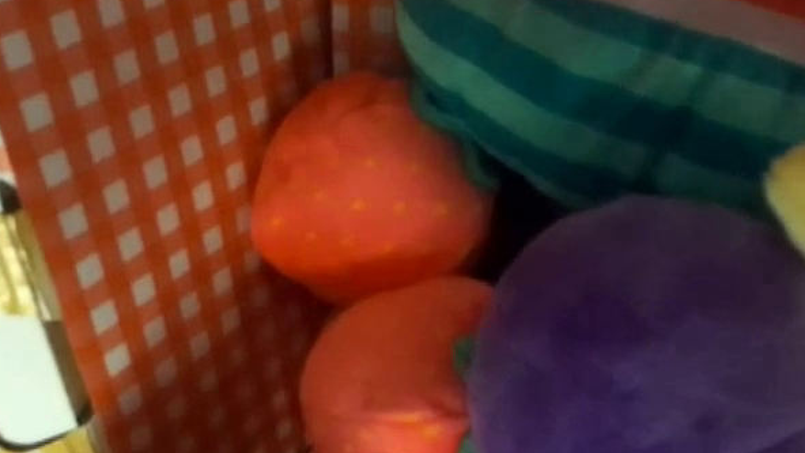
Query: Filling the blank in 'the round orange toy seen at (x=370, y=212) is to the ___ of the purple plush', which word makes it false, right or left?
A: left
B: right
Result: B
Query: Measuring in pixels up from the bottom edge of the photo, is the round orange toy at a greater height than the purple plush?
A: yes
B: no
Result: A
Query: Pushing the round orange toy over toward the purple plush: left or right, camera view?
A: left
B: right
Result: B
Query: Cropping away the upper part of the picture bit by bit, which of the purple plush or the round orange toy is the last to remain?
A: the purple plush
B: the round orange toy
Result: A
